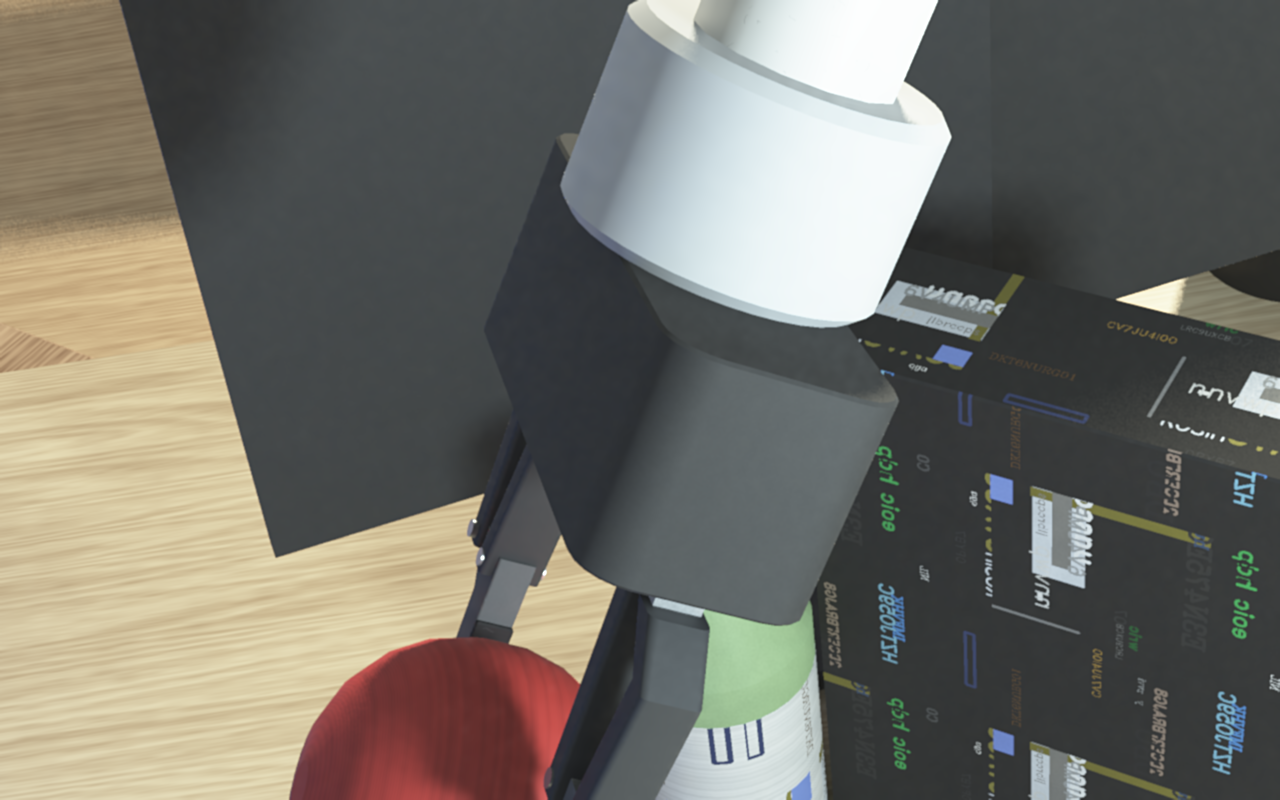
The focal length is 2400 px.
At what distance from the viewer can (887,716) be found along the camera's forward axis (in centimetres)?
80.4

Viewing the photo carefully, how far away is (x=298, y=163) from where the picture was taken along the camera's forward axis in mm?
789

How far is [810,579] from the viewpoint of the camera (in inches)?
18.42

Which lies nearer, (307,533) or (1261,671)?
(1261,671)

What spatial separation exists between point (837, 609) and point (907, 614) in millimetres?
27

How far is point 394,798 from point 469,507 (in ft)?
1.634

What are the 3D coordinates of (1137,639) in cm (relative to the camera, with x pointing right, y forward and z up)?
(14.9, 72.0, -7.2)

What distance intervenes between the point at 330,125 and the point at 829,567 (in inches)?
8.54

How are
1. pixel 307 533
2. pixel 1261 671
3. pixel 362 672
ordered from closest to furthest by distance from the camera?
pixel 362 672 → pixel 1261 671 → pixel 307 533

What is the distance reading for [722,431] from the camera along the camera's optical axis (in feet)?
1.470

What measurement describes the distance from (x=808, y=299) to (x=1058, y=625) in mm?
289

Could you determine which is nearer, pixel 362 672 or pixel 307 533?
pixel 362 672

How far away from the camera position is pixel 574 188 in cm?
48.7

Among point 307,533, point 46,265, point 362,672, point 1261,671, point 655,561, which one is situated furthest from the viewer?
point 46,265

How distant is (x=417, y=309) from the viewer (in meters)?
0.840

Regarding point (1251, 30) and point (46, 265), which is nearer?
point (1251, 30)

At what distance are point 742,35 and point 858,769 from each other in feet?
1.364

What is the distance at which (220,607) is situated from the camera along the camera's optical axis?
3.208 feet

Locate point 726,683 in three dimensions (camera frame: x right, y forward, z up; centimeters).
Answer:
(2.7, 75.9, -9.0)

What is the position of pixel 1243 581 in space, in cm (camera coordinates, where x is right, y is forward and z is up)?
(17.2, 68.3, -5.2)

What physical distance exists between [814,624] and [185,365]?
13.59 inches

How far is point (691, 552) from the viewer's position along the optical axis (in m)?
0.457

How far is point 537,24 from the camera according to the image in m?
0.788
